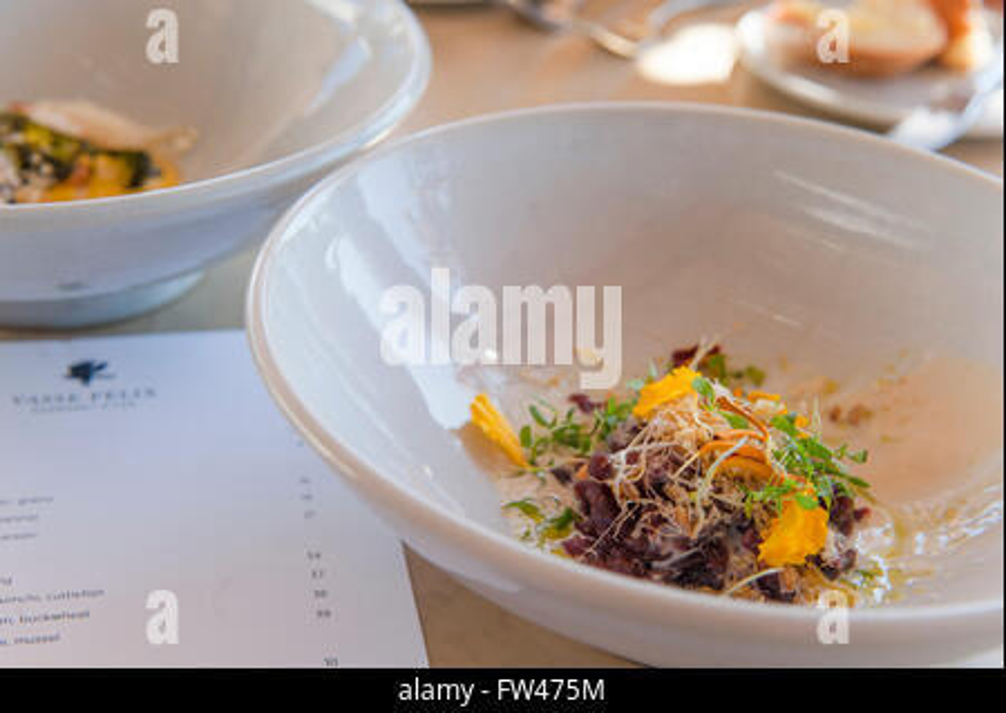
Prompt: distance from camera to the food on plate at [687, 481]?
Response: 20.0 in

